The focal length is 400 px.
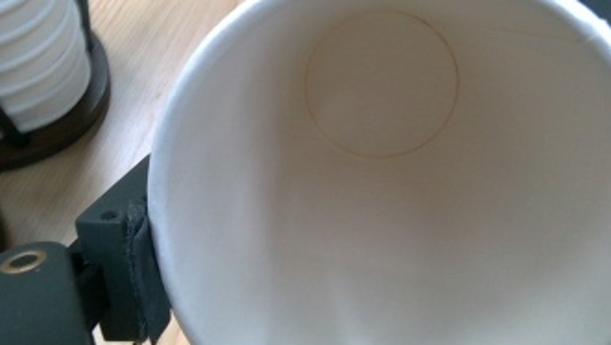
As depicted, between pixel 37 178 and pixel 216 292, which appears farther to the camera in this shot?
pixel 37 178

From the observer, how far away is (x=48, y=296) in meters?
0.05

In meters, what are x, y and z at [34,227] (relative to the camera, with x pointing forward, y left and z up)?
(0.188, 0.123, -0.025)

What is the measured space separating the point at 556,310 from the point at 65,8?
7.87 inches

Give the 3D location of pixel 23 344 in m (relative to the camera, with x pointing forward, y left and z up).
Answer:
(0.042, 0.028, -0.017)

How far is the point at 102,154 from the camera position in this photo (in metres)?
0.21

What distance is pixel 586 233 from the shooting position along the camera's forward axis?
0.198ft

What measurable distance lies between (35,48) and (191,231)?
0.14 m

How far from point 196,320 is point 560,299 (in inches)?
2.31

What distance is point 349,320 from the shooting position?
0.262 ft

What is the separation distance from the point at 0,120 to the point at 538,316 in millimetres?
201

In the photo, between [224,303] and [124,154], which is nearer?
[224,303]

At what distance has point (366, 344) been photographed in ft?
0.25

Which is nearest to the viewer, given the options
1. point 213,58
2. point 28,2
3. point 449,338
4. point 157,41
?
point 213,58

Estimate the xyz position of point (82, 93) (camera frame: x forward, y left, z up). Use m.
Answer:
(0.207, 0.113, 0.041)

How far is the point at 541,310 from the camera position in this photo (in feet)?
0.21

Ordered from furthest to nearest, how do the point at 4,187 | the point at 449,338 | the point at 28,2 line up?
1. the point at 4,187
2. the point at 28,2
3. the point at 449,338

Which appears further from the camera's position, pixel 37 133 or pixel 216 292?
pixel 37 133

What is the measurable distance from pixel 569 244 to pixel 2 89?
0.20 metres

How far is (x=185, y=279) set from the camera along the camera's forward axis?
0.210 feet

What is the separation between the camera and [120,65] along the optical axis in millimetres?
237

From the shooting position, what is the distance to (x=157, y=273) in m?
0.06

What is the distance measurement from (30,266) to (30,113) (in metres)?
0.16
